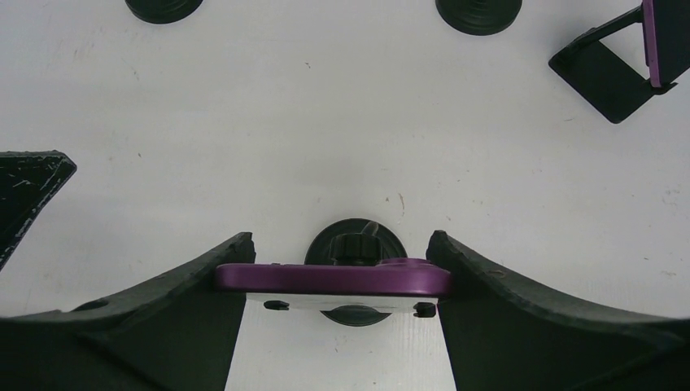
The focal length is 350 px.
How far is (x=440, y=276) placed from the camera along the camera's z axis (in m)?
0.102

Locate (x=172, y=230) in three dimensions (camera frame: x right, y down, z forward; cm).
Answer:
(-19.7, 3.7, 39.8)

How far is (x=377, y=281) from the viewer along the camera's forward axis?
3.87 inches

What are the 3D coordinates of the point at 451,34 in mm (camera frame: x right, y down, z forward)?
(138, -213, 456)

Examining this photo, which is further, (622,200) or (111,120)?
(111,120)

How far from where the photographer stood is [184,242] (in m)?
0.394

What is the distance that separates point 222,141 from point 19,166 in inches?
10.89

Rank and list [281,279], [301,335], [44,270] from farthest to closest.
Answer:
1. [44,270]
2. [301,335]
3. [281,279]

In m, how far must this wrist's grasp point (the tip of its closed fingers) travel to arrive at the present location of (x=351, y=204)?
0.249

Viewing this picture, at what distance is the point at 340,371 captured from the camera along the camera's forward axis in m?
0.350

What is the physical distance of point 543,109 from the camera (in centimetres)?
41.9

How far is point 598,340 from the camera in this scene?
0.062 metres

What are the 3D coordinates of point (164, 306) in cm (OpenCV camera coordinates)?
(-4.2, 2.5, 8.1)

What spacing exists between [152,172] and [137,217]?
5.7 centimetres

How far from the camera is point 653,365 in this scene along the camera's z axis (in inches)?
2.18

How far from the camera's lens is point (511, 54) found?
1.454 feet

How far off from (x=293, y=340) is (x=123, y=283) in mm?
200

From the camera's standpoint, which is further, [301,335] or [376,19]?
[376,19]

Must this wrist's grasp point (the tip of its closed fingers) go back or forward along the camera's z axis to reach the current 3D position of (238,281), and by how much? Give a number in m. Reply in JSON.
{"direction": "back", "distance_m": 0.050}

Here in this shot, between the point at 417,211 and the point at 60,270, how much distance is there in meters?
0.406

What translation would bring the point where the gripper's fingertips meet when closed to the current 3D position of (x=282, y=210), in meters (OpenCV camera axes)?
(-0.070, -0.004, 0.250)

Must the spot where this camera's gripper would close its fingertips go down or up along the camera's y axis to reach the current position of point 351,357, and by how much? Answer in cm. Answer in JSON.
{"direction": "down", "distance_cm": 14.2}

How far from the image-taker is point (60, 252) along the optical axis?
39.7 cm

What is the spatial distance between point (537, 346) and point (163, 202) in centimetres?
41.8

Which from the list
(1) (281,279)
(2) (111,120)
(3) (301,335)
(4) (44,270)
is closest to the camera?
(1) (281,279)

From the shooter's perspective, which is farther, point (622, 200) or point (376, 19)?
point (376, 19)
